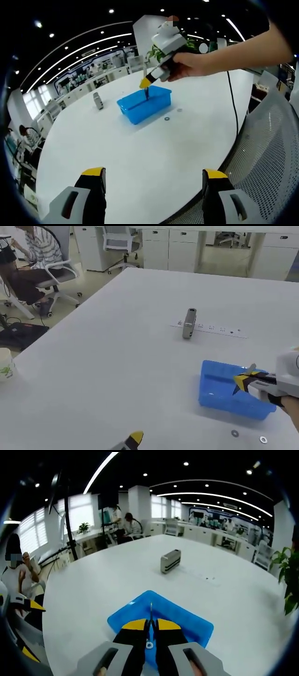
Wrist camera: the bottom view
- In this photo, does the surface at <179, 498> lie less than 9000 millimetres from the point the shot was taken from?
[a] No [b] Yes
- [b] Yes
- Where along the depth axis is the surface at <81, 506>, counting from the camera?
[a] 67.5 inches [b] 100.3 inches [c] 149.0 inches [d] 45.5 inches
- [b] 100.3 inches
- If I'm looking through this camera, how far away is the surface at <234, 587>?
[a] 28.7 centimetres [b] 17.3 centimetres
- [a] 28.7 centimetres
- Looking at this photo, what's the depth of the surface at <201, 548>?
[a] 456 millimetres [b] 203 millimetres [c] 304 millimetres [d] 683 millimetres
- [d] 683 millimetres
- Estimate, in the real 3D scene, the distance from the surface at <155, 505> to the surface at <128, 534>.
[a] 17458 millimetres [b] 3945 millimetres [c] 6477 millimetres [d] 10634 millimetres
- [b] 3945 millimetres
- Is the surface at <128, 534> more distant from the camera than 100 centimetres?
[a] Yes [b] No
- [a] Yes
